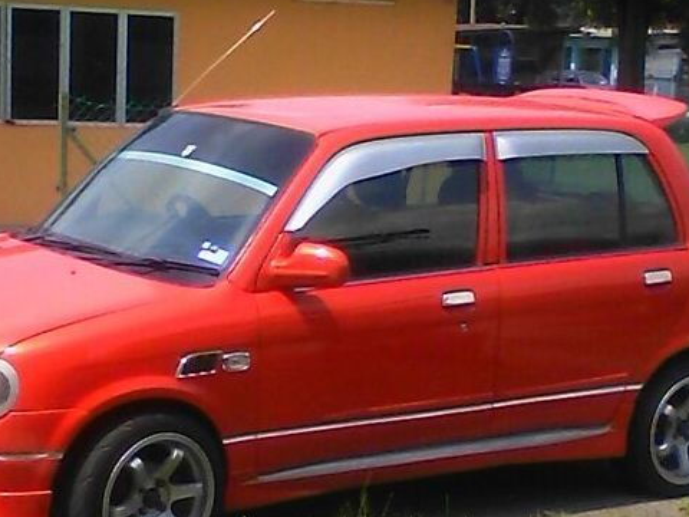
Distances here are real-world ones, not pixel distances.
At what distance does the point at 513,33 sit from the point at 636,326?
855cm

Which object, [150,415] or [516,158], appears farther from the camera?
[516,158]

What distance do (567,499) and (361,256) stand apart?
1.60 meters

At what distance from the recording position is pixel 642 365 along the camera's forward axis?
6126 mm

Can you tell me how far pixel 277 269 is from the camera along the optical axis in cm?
522

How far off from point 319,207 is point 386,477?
3.57 ft

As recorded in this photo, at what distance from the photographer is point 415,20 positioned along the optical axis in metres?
13.2

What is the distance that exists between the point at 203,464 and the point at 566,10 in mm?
8807

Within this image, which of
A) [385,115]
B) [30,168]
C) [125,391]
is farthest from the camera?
[30,168]

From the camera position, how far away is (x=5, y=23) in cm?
1271

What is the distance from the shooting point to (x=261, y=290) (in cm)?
523

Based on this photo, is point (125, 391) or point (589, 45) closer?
point (125, 391)

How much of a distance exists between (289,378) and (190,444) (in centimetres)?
46

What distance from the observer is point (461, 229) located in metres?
5.73

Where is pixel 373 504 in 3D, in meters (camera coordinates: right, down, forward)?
(0.12, 1.01, 5.87)

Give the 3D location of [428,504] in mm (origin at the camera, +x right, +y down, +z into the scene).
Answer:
(352, 1033, 6034)

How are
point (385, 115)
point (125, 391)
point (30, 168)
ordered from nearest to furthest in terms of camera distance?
point (125, 391) → point (385, 115) → point (30, 168)

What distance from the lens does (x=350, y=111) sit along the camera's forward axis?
5956mm

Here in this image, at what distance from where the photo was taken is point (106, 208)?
5.93m

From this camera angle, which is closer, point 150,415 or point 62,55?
point 150,415

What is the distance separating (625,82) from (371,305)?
647 centimetres

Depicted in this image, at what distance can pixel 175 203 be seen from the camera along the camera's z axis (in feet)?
18.7

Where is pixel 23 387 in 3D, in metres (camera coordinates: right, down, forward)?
(-1.07, 0.43, 4.74)
